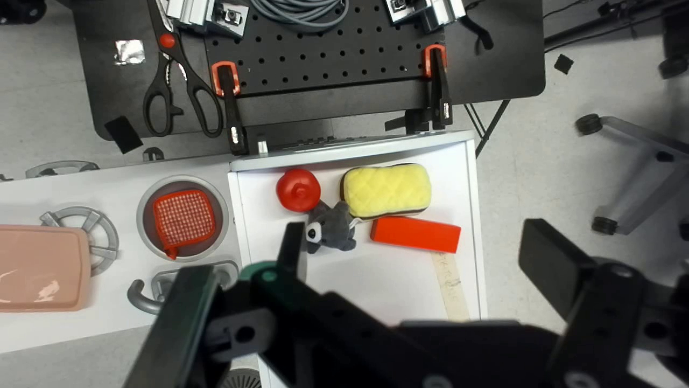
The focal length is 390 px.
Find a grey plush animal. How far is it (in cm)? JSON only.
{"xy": [336, 226], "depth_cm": 35.1}
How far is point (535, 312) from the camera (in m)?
1.448
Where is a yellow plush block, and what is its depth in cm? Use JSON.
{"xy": [387, 188], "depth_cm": 36.0}
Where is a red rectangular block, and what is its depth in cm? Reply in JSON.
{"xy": [415, 233], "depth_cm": 40.5}
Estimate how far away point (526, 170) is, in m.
1.375
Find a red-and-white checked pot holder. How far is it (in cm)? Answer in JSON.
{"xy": [185, 216], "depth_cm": 75.9}
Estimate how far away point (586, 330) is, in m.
0.085
